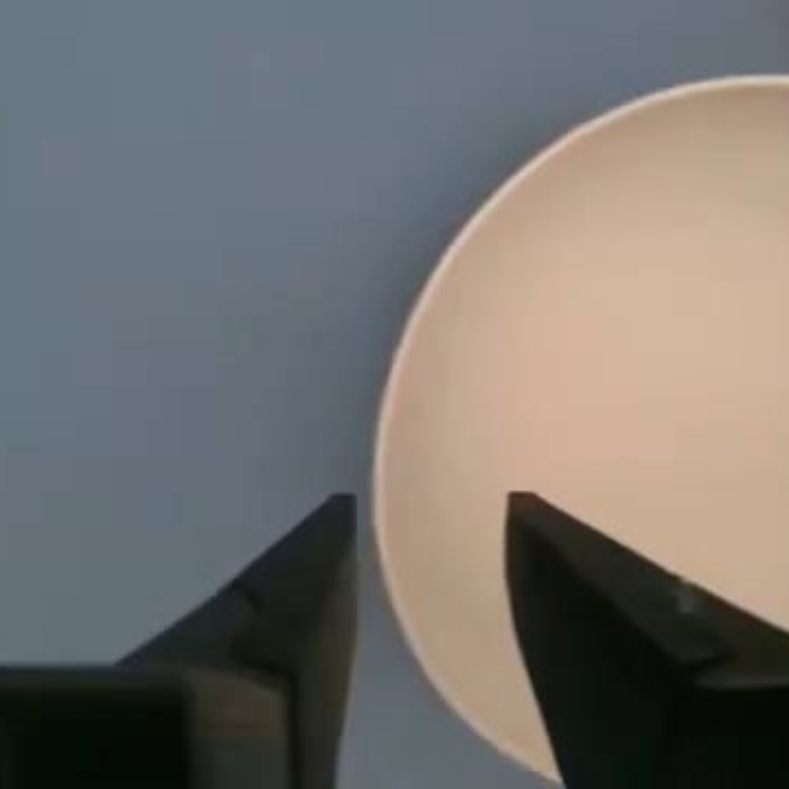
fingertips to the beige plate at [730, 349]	11 cm.
